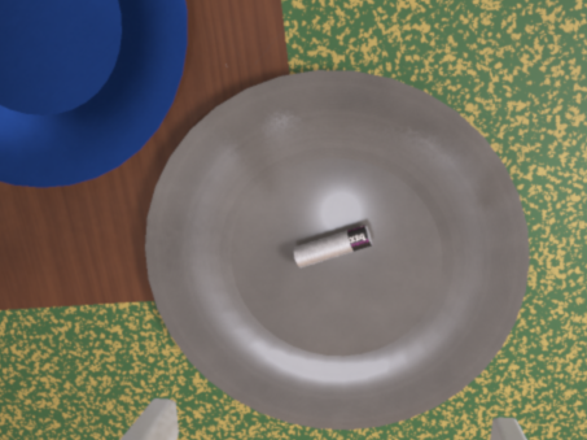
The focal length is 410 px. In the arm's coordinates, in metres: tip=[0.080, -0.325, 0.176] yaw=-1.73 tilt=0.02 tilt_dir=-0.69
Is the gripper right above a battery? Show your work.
Battery: pixel (332, 245)
Going straight down, the gripper lands at: (352, 252)
Error right in the image ~ -0.013 m
Error up in the image ~ 0.010 m
Image right, in the arm's axes = (cos(yaw), sin(yaw)) = (cos(-1.73), sin(-1.73)) = (-0.159, -0.987)
Image up, in the arm's axes = (-sin(yaw), cos(yaw)) = (0.987, -0.159)
Move = error right * image right + error up * image up = -0.013 * (-0.159, -0.987) + 0.010 * (0.987, -0.159) = (0.012, 0.011) m
New position = tip + move = (0.080, -0.325) + (0.012, 0.011) = (0.092, -0.314) m
Distance to move = sqrt(0.012**2 + 0.011**2) = 0.016 m
Lined up (within 0.02 m)? 0.016 < 0.02, so yes
